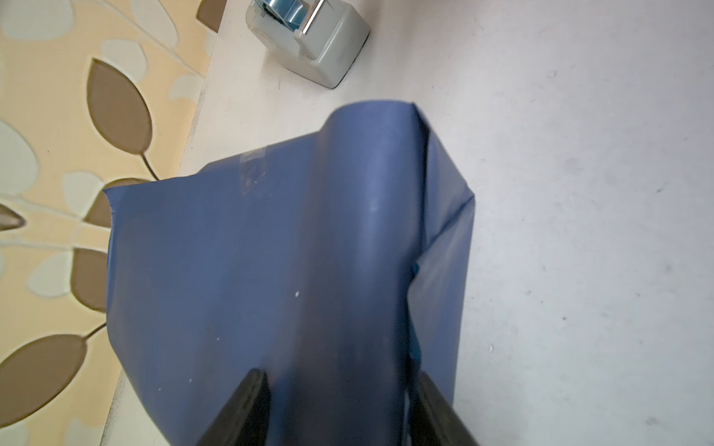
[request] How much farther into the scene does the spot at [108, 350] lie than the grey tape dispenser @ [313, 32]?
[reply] 6.5 inches
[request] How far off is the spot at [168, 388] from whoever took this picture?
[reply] 5.7 inches
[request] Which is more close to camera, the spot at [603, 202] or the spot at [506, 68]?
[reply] The spot at [603, 202]
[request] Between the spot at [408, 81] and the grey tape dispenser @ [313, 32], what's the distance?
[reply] 3.0 inches
